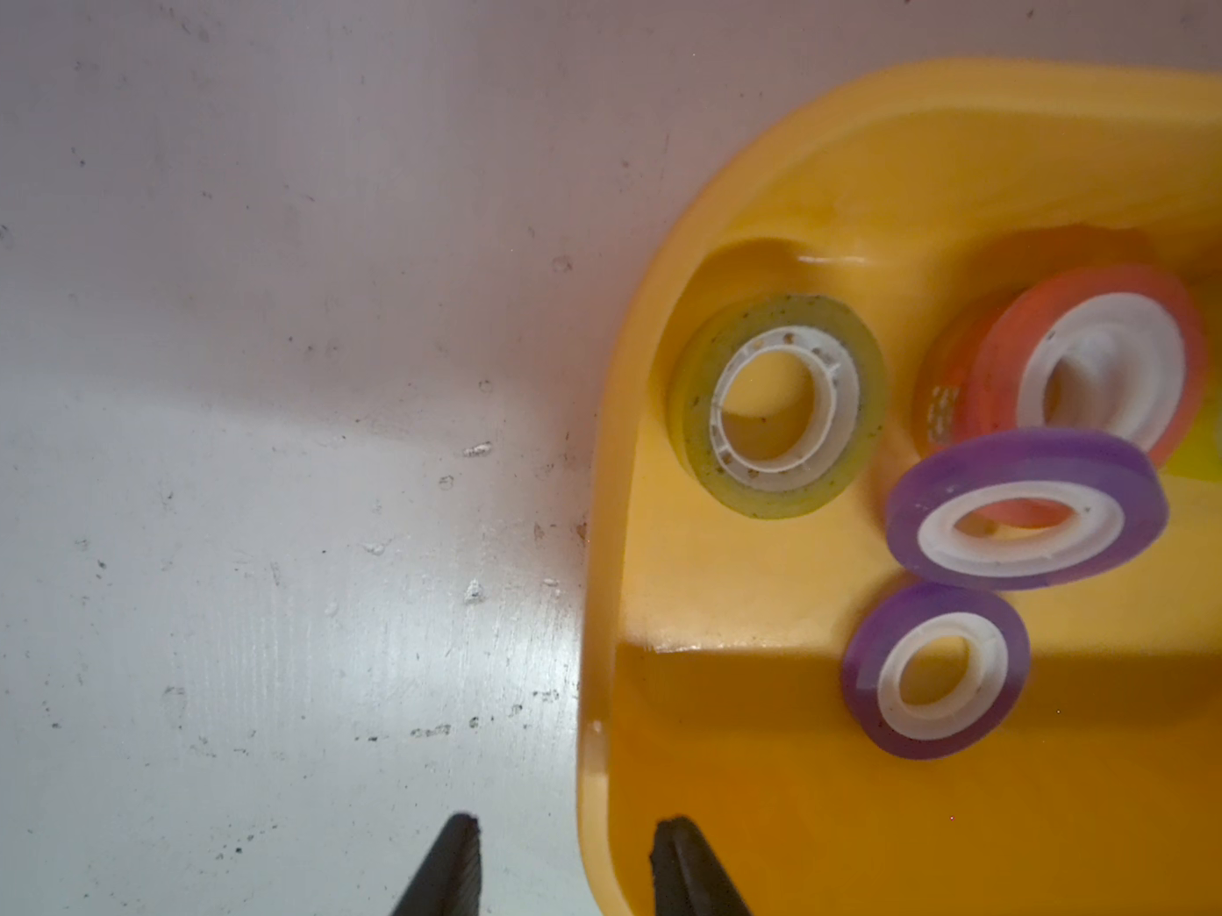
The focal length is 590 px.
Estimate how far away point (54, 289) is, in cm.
13.6
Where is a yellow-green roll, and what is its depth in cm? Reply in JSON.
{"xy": [764, 484], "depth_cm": 14.6}
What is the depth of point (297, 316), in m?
0.141
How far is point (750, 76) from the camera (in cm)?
13.3
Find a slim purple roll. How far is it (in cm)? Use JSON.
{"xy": [1085, 469], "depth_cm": 13.3}
